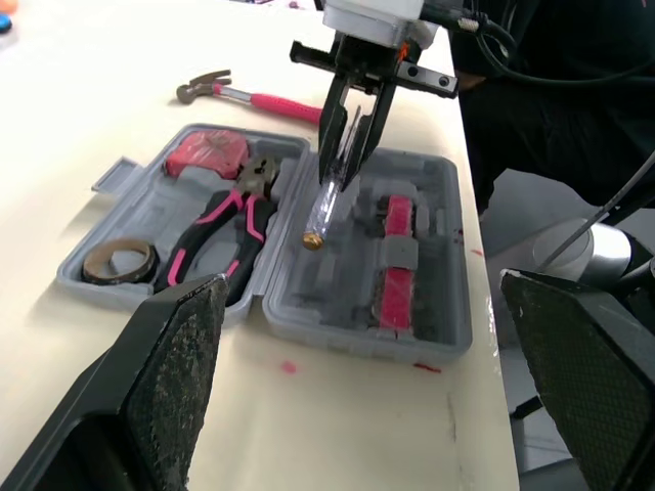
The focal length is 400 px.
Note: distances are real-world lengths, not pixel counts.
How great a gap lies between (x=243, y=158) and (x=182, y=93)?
0.502 ft

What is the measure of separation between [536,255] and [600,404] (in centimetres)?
37.2

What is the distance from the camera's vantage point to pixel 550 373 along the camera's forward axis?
0.082 metres

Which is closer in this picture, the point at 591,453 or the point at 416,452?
the point at 591,453

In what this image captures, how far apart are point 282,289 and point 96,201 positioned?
174 millimetres

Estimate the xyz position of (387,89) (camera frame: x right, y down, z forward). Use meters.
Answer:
(0.036, -0.100, 0.255)

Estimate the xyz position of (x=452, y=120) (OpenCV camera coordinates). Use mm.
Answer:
(127, -131, 418)

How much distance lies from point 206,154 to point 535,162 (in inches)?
31.24

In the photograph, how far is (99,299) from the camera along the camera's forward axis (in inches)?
8.89

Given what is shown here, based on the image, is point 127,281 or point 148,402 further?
point 127,281

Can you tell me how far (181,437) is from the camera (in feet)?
0.234

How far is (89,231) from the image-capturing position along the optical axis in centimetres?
25.1

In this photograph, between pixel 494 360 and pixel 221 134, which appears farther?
pixel 221 134

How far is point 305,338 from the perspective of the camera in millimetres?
218

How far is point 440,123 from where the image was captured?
0.411 metres

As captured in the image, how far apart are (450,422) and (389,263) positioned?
0.093m

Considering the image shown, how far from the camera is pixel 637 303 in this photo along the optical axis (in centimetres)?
32.1

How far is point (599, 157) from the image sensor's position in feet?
2.742

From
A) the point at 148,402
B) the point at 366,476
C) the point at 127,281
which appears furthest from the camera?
the point at 127,281

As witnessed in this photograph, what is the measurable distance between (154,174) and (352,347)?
0.203 metres

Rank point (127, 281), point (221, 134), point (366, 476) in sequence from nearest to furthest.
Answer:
point (366, 476) → point (127, 281) → point (221, 134)

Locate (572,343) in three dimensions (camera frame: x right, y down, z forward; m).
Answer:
(0.045, 0.018, 0.074)

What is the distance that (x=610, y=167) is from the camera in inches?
32.99
